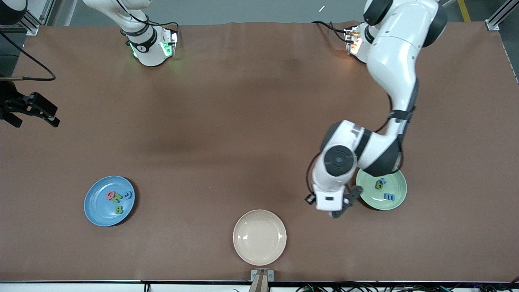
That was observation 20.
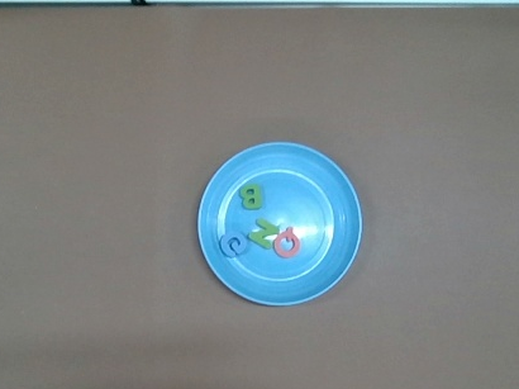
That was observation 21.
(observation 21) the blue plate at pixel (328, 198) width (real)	20 cm
